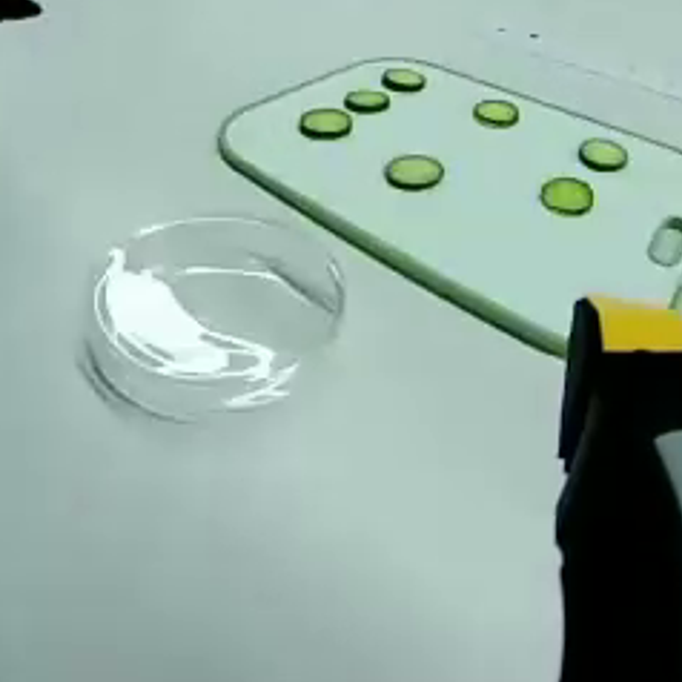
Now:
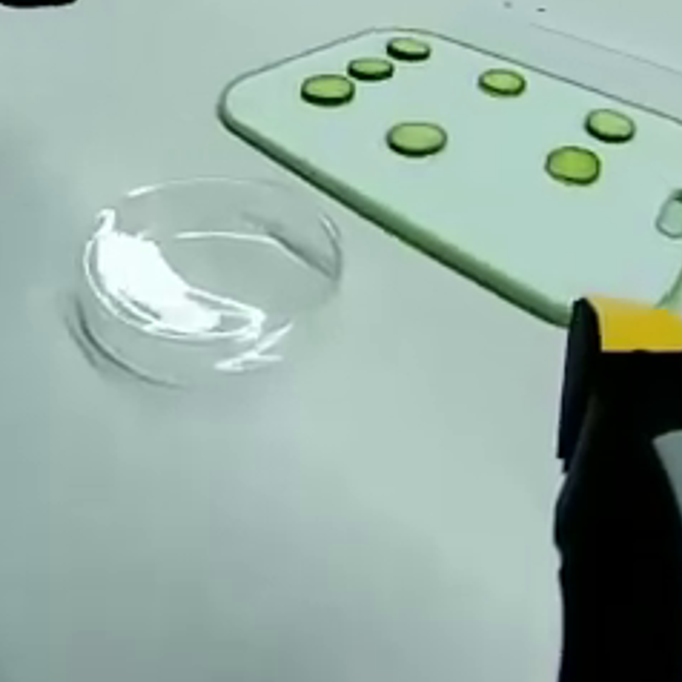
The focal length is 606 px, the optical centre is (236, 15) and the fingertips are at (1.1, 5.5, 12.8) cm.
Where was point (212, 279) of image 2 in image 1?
[219, 316]
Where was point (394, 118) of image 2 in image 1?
[391, 152]
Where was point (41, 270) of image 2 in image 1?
[51, 307]
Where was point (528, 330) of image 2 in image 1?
[528, 363]
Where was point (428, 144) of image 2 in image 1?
[425, 178]
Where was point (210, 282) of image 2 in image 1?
[218, 320]
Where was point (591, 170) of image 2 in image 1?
[584, 200]
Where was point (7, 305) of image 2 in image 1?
[19, 341]
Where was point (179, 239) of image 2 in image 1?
[185, 275]
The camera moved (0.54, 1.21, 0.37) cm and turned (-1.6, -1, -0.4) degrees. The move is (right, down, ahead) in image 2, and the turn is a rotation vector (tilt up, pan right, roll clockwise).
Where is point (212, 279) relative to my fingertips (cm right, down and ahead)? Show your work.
Same point in image 1: (219, 316)
Lens distortion: too large to triangulate
Depth ≈ 23.4 cm
Right of the camera ≈ -1.0 cm
Down from the camera ≈ 10.9 cm
From the fingertips = (right, down, depth) - fingertips = (-1.0, 10.9, 23.4) - (1.1, 5.5, 12.8) = (-2.1, 5.4, 10.6) cm
Is that point where the fingertips would close? no
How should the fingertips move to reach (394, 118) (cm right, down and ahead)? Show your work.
Same point in image 1: (391, 152)
Lens distortion: too large to triangulate
Depth ≈ 34.4 cm
Right of the camera ≈ 9.2 cm
Down from the camera ≈ 6.1 cm
From the fingertips = (right, down, depth) - fingertips = (9.2, 6.1, 34.4) - (1.1, 5.5, 12.8) = (8.1, 0.6, 21.6) cm
Is that point where the fingertips would close? no
